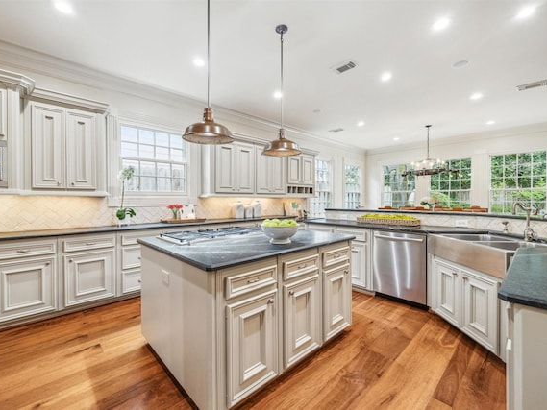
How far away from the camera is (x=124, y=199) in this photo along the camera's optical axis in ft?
12.2

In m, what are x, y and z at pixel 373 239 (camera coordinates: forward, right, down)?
(3.59, 1.35, 0.47)

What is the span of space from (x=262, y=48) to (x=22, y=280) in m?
3.50

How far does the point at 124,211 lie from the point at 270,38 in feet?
9.19

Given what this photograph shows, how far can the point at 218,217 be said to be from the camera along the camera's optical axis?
4.83m

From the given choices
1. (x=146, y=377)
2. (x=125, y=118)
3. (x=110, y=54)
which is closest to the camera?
(x=146, y=377)

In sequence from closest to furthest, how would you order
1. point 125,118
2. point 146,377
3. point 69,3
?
point 146,377 → point 69,3 → point 125,118

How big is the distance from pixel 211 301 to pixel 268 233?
2.58 feet

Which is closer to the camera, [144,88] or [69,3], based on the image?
[69,3]

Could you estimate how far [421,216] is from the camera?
12.2 ft

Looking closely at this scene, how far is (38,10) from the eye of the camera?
230cm

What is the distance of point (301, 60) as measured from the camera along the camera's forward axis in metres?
3.19

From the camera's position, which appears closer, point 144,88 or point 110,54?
point 110,54

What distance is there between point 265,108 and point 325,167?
10.3 feet

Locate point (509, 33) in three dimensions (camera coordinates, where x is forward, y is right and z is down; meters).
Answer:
(2.67, 2.33, -1.71)

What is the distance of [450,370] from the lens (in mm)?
2057

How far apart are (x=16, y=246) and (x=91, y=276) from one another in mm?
759

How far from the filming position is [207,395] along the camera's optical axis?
4.93 ft

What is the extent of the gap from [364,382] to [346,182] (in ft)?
22.2

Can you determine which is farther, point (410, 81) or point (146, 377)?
point (410, 81)

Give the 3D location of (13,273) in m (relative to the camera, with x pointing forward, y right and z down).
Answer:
(2.52, -2.57, 0.68)

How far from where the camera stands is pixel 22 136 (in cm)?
277

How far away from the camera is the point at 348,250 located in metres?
2.56
